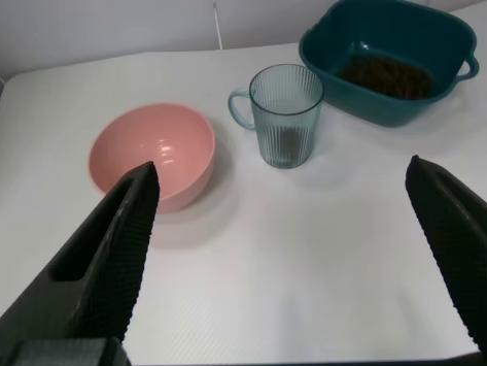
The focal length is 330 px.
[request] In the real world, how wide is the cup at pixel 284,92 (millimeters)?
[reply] 93
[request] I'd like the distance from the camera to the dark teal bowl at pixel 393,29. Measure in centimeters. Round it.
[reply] 52
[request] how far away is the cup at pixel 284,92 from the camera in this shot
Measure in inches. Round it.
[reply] 16
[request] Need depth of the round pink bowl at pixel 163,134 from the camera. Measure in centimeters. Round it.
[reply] 45
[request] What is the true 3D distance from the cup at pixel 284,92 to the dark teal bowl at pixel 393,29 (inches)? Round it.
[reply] 9
